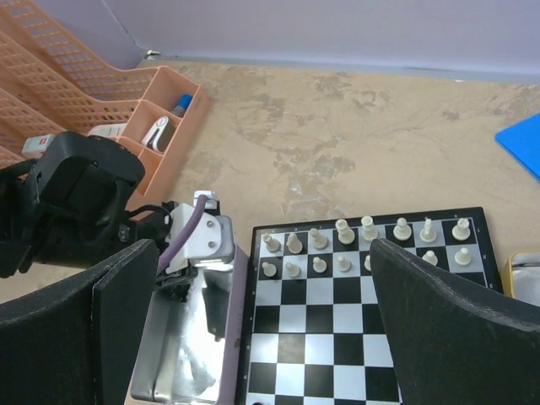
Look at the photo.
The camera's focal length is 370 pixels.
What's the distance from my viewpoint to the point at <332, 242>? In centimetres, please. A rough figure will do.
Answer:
Looking through the camera, the point at <332, 242> is about 45 cm away.
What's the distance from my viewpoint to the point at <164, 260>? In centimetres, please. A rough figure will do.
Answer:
Looking through the camera, the point at <164, 260> is about 33 cm away.
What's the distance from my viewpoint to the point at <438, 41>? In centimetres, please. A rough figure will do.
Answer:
Looking through the camera, the point at <438, 41> is about 54 cm away.
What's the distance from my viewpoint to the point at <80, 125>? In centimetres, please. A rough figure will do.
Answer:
Looking through the camera, the point at <80, 125> is about 74 cm away.
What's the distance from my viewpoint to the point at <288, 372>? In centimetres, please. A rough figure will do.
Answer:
Looking through the camera, the point at <288, 372> is about 39 cm away.
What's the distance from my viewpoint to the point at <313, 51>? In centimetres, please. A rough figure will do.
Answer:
Looking through the camera, the point at <313, 51> is about 66 cm away.
